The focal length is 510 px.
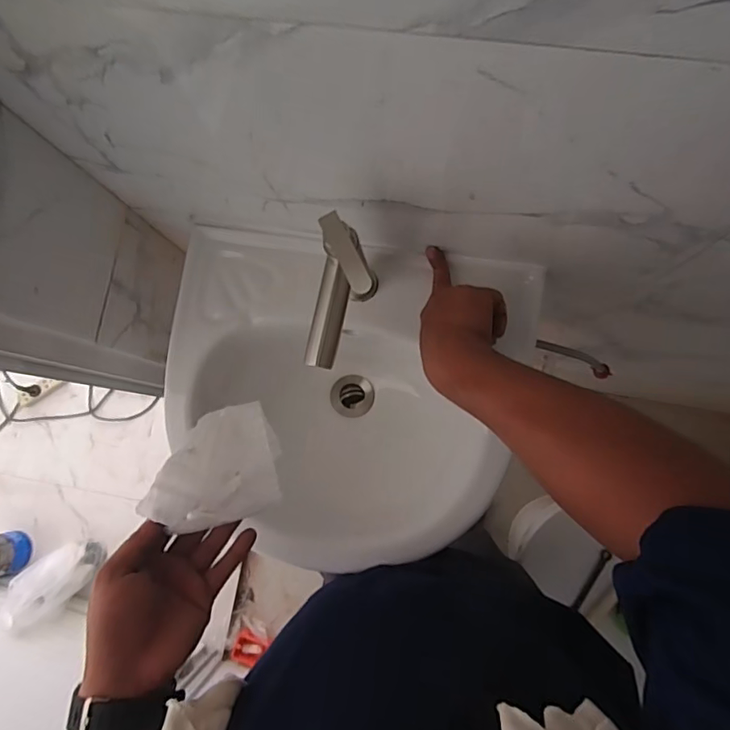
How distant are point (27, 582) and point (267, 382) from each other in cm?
117.0

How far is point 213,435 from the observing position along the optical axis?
41.9 cm

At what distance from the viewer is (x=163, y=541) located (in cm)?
43.1

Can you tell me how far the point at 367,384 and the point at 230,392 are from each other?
0.198 meters

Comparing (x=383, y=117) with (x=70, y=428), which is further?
(x=70, y=428)

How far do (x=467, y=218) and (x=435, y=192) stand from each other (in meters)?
0.046

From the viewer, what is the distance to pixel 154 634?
38.1cm

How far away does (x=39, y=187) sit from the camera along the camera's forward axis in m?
0.476

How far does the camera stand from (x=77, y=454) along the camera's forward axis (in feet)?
5.045

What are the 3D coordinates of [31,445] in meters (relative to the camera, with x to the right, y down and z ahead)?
(-1.030, 0.250, 1.570)

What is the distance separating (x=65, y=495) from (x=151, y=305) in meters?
1.120

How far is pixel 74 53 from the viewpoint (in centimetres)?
33.8

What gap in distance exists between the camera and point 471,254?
22.21 inches

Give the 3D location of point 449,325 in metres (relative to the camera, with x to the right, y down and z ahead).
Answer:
(0.077, -0.036, 0.463)

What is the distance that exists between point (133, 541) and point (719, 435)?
1.600 meters

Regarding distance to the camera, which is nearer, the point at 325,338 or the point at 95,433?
the point at 325,338

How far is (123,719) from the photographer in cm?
35.5

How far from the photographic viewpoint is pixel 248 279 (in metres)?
0.594

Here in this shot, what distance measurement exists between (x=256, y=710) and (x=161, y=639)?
11.0cm

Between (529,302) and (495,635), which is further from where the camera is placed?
(529,302)

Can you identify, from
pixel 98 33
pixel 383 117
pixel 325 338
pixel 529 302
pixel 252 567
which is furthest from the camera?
pixel 252 567

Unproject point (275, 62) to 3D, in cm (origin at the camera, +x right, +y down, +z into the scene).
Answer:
(-7.8, -26.5, 44.5)

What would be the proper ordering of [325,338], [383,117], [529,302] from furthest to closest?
[529,302] > [383,117] > [325,338]
